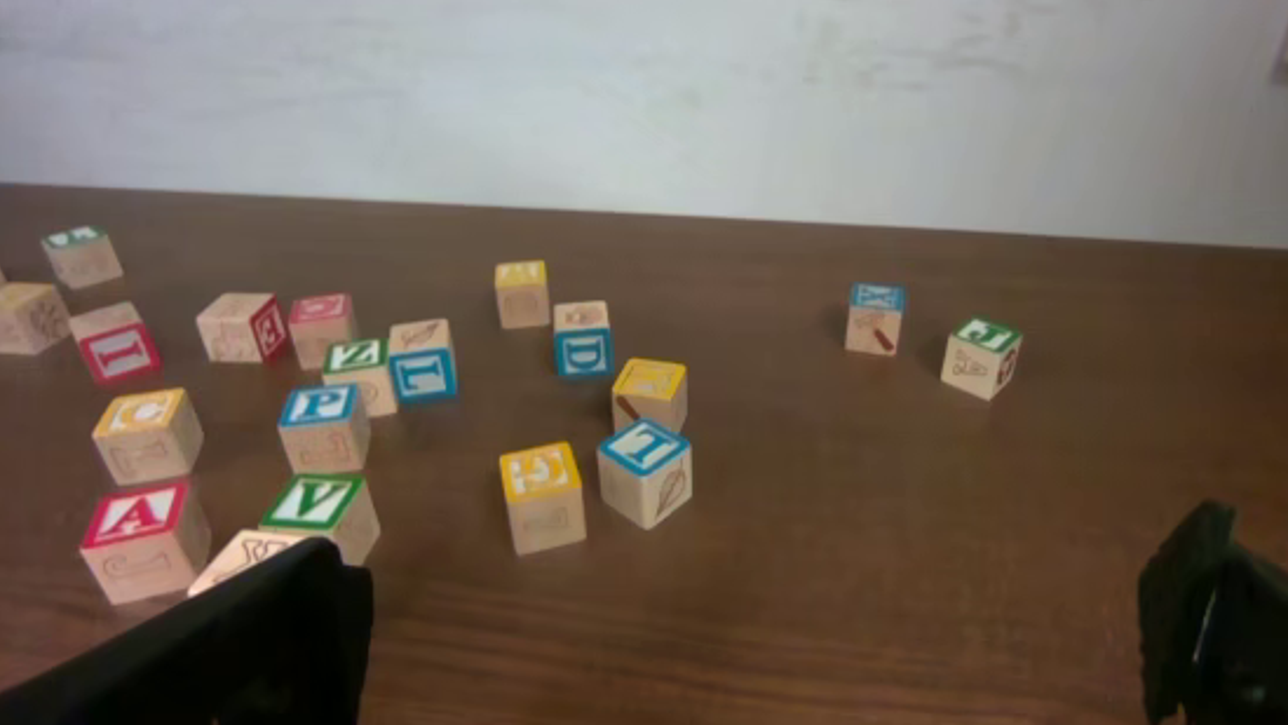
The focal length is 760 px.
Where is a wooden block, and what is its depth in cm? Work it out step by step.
Location: (543, 477)
Opposite edges: (534, 450), (553, 544)
Size in the image = √((553 − 534)² + (544 − 450)²) = 96 px
Physical size ≈ 4.1 cm
Depth = focal length × physical size / size in the image = 760 × 4.1 / 96 = 32.5 cm
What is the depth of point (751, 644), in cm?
28.7
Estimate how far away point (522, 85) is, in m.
0.600
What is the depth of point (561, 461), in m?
0.327
